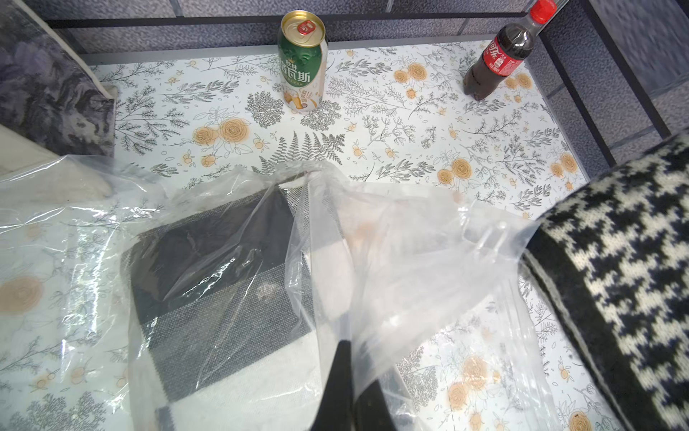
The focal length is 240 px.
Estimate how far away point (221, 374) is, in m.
0.244
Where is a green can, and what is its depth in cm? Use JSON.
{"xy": [302, 67], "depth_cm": 30.9}
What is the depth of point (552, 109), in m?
0.538
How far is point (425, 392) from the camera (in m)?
0.323
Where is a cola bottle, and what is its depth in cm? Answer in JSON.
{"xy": [499, 59], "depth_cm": 40.9}
